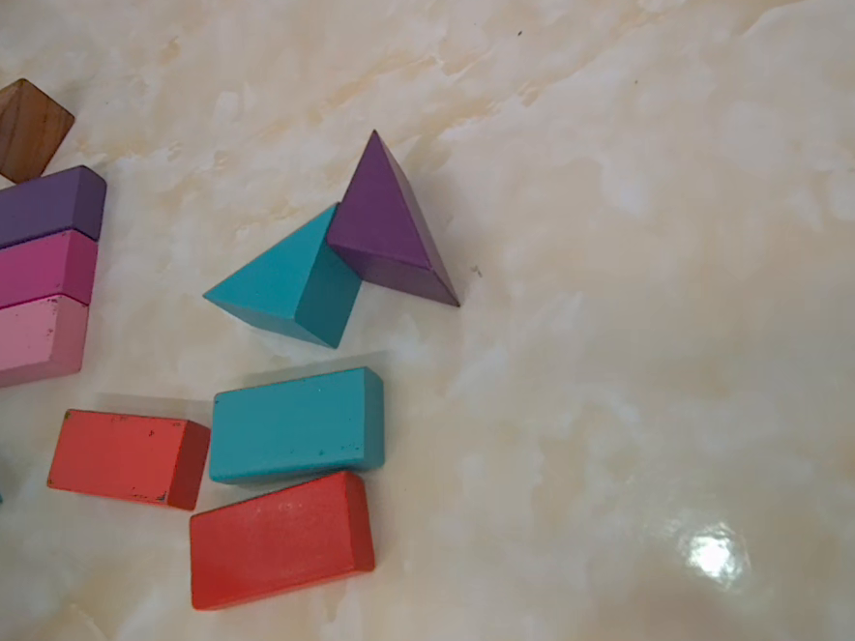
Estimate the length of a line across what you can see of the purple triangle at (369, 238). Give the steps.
Actual span: about 3.0 cm
Opposite edges: (337, 253), (421, 216)
Apparent span = sqrt((421 - 337)^2 + (253 - 216)^2) = 92 px
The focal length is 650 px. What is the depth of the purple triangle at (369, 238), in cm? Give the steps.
Distance = focal length * actual span / apparent span = 650 * 3.0 / 92 = 21.2 cm
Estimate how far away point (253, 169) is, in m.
0.28
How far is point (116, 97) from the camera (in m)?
0.33
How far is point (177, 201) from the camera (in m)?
0.29
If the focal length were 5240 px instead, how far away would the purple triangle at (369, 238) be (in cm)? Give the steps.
Distance = focal length * actual span / apparent span = 5240 * 3.0 / 92 = 170.9 cm
